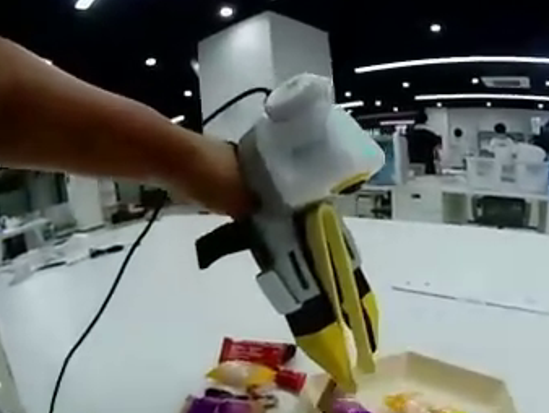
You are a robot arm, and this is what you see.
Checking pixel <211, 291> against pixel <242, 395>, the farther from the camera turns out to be pixel <211, 291>.
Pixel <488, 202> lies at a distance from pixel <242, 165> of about 3.35 metres.
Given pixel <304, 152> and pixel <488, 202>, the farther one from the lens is pixel <488, 202>.
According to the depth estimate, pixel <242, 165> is 0.23 metres from the camera.
